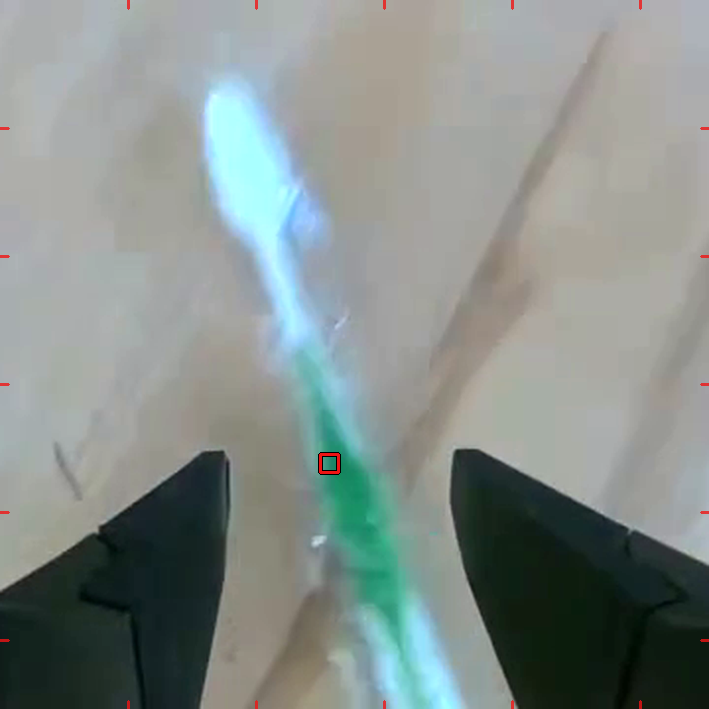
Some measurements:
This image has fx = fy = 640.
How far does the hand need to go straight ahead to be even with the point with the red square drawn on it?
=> 2.4 cm more.
